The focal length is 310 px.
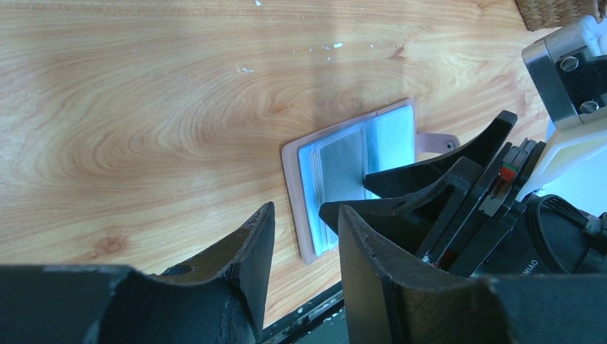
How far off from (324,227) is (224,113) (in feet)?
0.40

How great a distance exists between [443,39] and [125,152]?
1.015 ft

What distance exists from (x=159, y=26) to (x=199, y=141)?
6.2 cm

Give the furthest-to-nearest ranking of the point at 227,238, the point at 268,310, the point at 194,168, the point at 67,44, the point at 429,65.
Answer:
the point at 429,65, the point at 268,310, the point at 194,168, the point at 67,44, the point at 227,238

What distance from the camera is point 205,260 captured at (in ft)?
0.27

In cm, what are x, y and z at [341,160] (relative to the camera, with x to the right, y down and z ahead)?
(2.5, -1.2, 24.8)

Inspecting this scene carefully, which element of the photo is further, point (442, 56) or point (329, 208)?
point (442, 56)

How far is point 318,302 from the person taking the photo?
292mm

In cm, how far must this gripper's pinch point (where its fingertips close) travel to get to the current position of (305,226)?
9.7

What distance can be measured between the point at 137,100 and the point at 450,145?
10.39 inches

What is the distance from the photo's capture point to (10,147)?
0.13 meters

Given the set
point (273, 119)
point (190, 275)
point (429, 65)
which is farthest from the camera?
point (429, 65)

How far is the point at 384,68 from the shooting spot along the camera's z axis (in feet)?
0.88

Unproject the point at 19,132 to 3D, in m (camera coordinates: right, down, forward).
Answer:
(-0.124, -0.018, 0.131)

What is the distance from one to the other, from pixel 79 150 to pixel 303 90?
137mm

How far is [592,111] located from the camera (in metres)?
0.12

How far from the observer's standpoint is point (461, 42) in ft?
1.11

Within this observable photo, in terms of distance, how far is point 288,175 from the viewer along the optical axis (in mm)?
225

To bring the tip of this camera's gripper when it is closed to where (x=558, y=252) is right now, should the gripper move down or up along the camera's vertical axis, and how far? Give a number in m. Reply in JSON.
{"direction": "down", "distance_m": 0.020}

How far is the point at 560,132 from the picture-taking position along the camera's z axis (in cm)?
13.5

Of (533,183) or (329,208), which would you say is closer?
(533,183)

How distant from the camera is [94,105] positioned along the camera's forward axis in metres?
0.15

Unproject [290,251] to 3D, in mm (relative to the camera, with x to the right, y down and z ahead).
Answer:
(-15, 62, 249)

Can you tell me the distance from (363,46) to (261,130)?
0.11 m

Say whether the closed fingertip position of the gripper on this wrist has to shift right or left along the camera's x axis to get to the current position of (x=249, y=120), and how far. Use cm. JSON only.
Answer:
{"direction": "left", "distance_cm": 3.7}

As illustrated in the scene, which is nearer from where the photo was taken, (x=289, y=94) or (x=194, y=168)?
(x=194, y=168)

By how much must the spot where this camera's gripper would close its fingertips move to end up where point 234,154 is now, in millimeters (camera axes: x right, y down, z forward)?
(-46, -31, 48)
